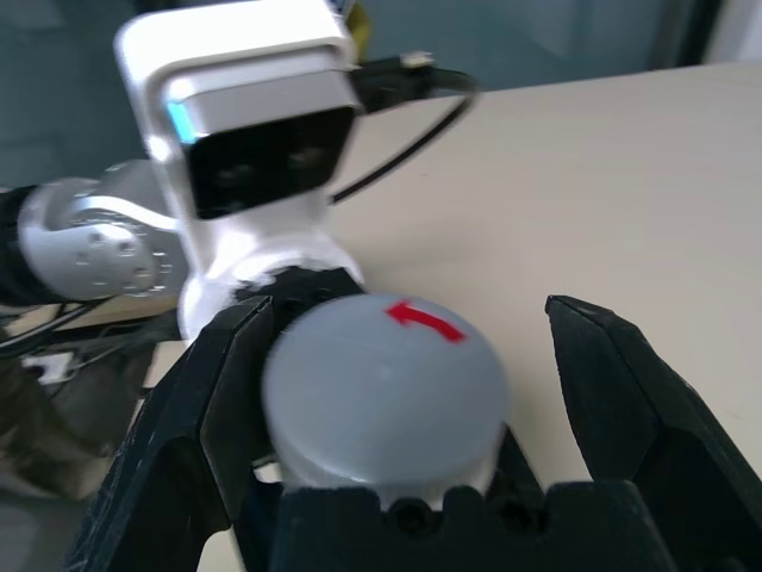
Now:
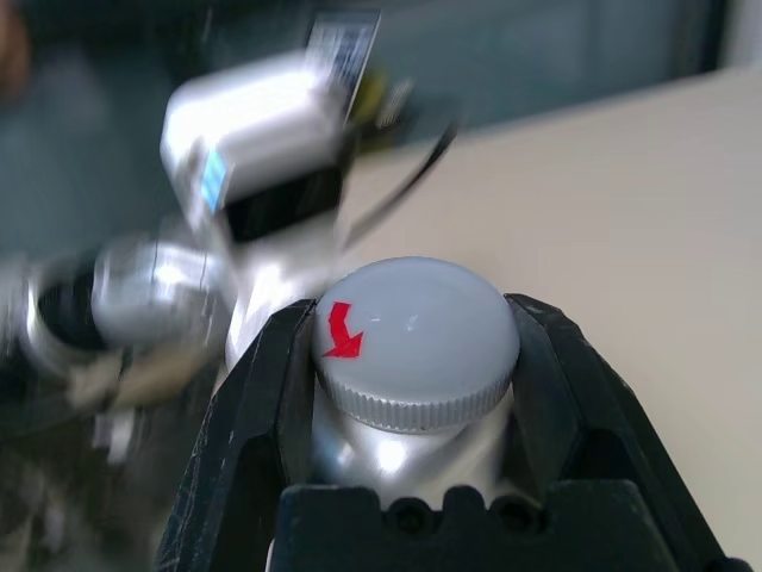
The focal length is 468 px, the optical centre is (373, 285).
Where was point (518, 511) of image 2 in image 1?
on the gripper
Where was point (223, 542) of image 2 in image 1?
on the gripper
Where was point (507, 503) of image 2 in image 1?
on the gripper
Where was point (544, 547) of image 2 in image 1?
on the gripper
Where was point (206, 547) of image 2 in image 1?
on the gripper
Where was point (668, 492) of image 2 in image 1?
on the gripper
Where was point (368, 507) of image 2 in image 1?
on the gripper
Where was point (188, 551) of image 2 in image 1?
on the gripper
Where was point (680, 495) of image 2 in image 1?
on the gripper
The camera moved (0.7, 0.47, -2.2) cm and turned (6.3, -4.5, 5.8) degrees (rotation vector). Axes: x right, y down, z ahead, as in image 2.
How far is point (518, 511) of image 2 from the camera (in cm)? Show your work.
Match in image 1: it moves with the camera, so can't triangulate
Depth ≈ 6.2 cm
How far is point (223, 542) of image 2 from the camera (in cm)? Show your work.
Match in image 1: it moves with the camera, so can't triangulate
Depth ≈ 6.3 cm
